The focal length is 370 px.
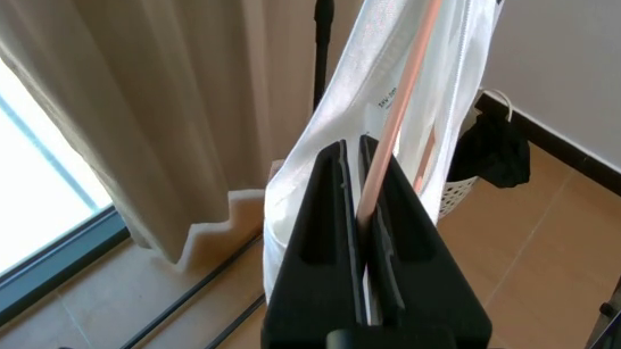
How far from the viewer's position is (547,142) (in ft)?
4.878

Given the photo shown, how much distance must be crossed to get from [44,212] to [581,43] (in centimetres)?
175.8

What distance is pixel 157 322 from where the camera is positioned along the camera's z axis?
107.9 centimetres

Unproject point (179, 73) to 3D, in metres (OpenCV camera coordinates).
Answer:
(-0.260, -0.201, 0.738)

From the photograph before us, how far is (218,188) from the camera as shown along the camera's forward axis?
1.084 meters

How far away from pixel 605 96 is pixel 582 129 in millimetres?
157

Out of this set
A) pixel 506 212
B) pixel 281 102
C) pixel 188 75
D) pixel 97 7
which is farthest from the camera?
pixel 506 212

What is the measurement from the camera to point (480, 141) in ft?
3.624

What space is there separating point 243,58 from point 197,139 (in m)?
0.228

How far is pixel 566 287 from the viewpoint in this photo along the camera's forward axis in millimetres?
1169

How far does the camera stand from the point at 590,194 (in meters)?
1.391

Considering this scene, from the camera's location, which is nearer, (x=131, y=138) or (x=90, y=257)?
(x=131, y=138)

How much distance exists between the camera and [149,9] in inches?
24.62

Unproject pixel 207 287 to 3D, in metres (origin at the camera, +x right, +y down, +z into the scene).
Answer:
(-0.315, 0.345, 1.150)

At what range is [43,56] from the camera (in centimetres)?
54.9

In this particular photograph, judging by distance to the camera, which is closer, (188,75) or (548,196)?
(188,75)

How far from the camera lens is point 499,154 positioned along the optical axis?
1045 millimetres

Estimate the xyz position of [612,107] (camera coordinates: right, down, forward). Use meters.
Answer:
(1.059, -0.236, 1.240)

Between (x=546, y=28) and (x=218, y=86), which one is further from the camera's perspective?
(x=546, y=28)

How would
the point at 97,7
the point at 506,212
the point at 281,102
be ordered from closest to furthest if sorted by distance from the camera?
the point at 97,7 < the point at 281,102 < the point at 506,212

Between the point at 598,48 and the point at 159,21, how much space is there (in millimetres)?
1332

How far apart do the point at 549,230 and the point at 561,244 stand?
0.062 meters

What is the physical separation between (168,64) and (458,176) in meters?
0.852
